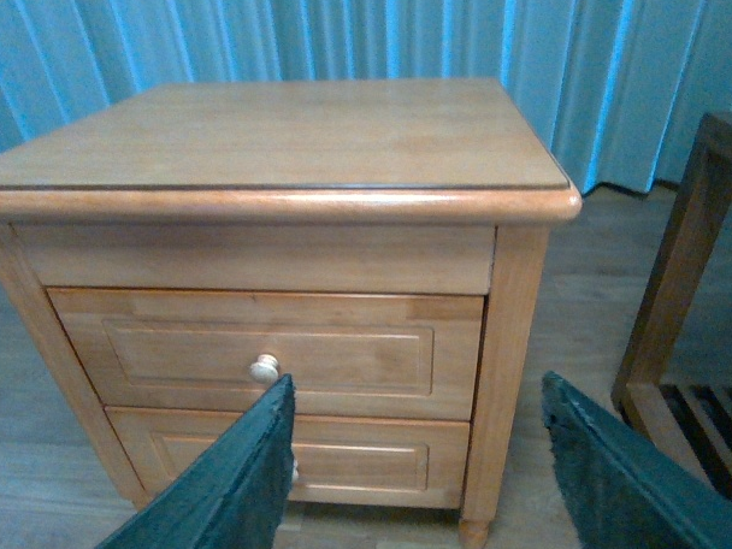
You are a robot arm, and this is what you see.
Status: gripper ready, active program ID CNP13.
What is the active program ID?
CNP13
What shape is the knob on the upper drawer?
Round
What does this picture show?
A light brown cabinet with drawers stands on a greyish floor in front of a blue curtain-like backdrop, with dark gripper fingers in the foreground and part of a dark piece of furniture on the right.
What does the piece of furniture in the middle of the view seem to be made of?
It seems to be made of wood.
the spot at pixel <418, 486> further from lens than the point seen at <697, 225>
Nope.
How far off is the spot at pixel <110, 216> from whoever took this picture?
0.346 m.
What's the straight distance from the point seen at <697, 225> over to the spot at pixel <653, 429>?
0.293 m.
